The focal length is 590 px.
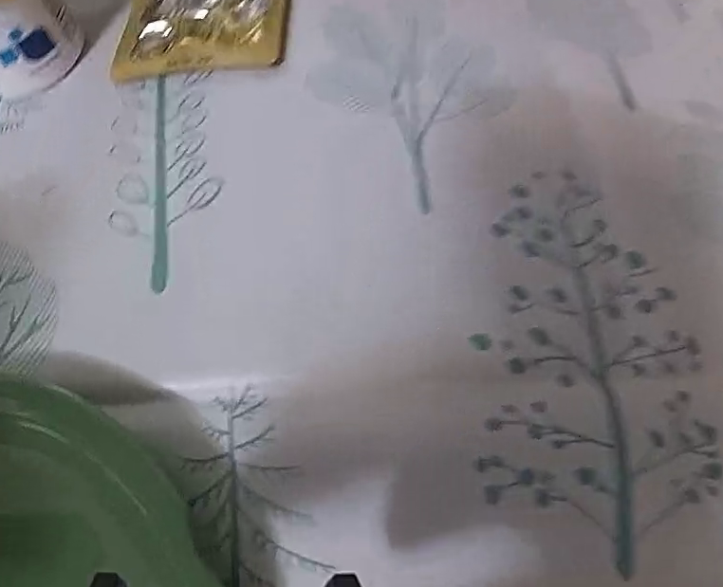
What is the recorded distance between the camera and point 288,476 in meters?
0.156

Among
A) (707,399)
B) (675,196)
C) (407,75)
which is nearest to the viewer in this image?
(707,399)

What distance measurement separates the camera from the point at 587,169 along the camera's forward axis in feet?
0.639

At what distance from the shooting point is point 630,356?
0.168m

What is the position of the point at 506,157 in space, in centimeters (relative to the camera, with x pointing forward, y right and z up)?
(19.7, 5.2, 4.9)

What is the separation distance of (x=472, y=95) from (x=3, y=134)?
0.638 feet

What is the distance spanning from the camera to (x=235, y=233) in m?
0.187

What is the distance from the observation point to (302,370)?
168mm

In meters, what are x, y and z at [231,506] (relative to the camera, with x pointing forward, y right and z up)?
(0.152, -0.036, -0.060)

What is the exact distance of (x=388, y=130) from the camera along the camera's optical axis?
0.663 ft

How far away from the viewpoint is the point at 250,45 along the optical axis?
0.219 m

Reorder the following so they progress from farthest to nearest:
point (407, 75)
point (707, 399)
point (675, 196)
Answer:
point (407, 75), point (675, 196), point (707, 399)

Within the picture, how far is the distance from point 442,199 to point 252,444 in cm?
9.9

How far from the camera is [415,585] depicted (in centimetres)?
14.3

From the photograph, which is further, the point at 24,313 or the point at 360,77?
the point at 360,77

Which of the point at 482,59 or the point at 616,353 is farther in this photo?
the point at 482,59

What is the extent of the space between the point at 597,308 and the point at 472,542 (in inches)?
3.21

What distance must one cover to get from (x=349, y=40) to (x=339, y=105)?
0.124ft

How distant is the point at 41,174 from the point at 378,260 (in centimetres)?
13.7

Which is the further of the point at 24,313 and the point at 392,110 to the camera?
the point at 392,110

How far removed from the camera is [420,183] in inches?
7.58

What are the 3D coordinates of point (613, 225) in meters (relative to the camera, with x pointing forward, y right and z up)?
(0.186, 0.087, 0.027)

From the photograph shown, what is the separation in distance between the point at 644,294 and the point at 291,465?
4.96 inches
